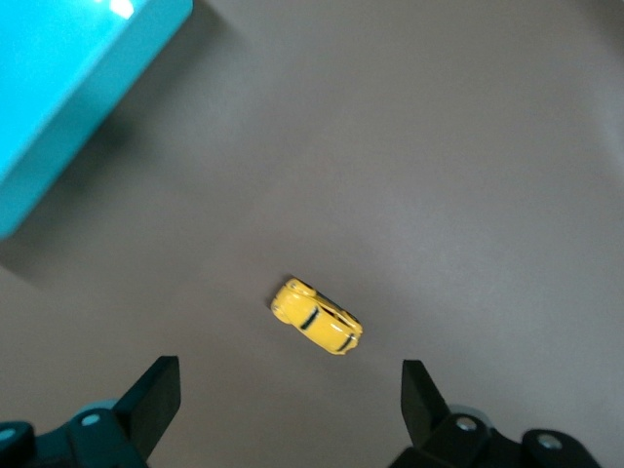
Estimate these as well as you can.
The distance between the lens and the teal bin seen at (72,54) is 351 mm.
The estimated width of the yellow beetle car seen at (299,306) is 45 mm.
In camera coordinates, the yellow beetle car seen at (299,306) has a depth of 401 mm.
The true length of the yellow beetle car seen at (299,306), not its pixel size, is 107 mm.
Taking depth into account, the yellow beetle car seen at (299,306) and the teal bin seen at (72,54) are 327 mm apart.
